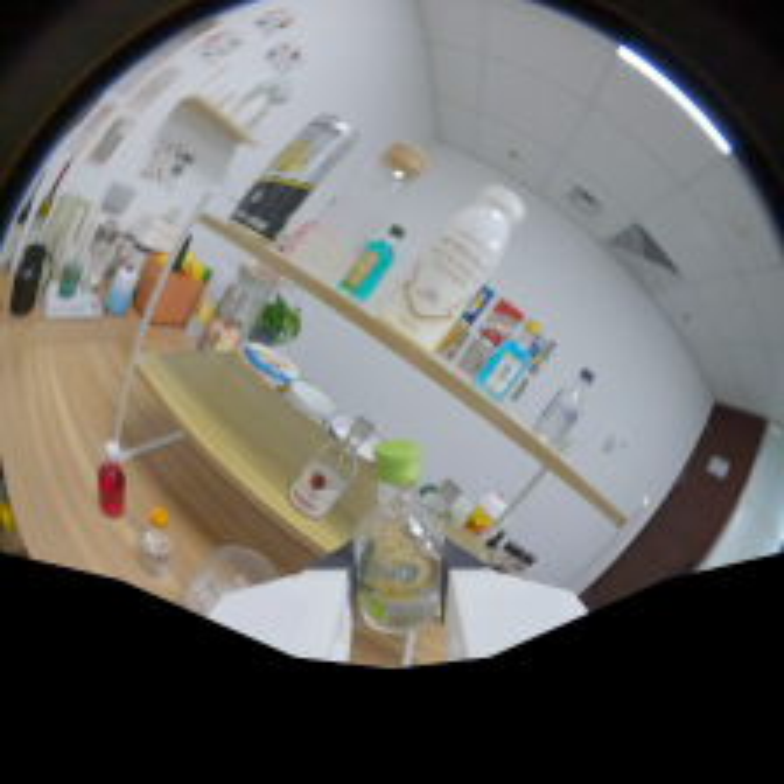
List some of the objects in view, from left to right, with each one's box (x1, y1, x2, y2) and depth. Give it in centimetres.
1. brown box: [133, 259, 206, 326]; 60.9 cm
2. small bottle with orange cap: [140, 508, 172, 578]; 18.6 cm
3. clear glass cup: [186, 546, 276, 616]; 19.9 cm
4. clear glass bottle: [200, 284, 245, 350]; 66.9 cm
5. black and silver can: [231, 116, 357, 238]; 19.7 cm
6. green potted plant: [252, 294, 301, 346]; 138.3 cm
7. clear glass bottle: [287, 144, 427, 287]; 21.4 cm
8. clear glass bottle: [290, 416, 374, 518]; 23.1 cm
9. blue bottle: [340, 224, 406, 304]; 31.4 cm
10. white bottle: [382, 186, 525, 350]; 19.5 cm
11. blue bottle: [476, 318, 539, 402]; 29.9 cm
12. clear glass bottle: [532, 368, 595, 448]; 29.3 cm

